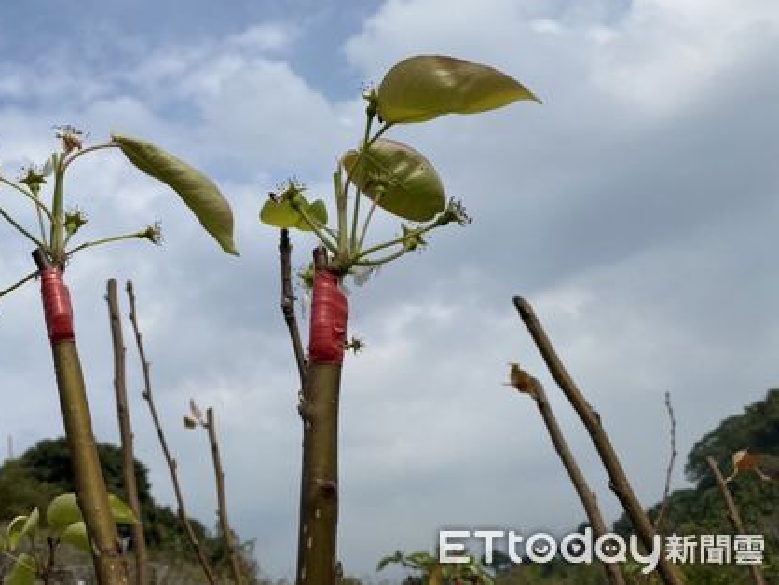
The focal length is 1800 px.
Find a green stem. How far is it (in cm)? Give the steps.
Location: (58, 211)
Edges: (58, 155), (58, 263)
Size in pixels = 263 - 155 = 108 px
Physical size: about 4.9 cm
Depth = focal length * physical size / size in pixels = 1800 * 4.9 / 108 = 81.7 cm
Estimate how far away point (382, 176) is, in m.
0.91
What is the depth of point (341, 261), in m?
0.82
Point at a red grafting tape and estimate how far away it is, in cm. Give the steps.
Location: (328, 319)
Edges: (327, 362), (328, 271)
Size in pixels = sqrt((328 - 327)^2 + (362 - 271)^2) = 91 px
Physical size: about 3.9 cm
Depth = focal length * physical size / size in pixels = 1800 * 3.9 / 91 = 77.1 cm
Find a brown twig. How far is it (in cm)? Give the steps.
Location: (289, 302)
Edges: (282, 230), (302, 386)
Size in pixels = sqrt((302 - 282)^2 + (386 - 230)^2) = 157 px
Physical size: about 8.6 cm
Depth = focal length * physical size / size in pixels = 1800 * 8.6 / 157 = 98.6 cm
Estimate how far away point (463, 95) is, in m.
0.82
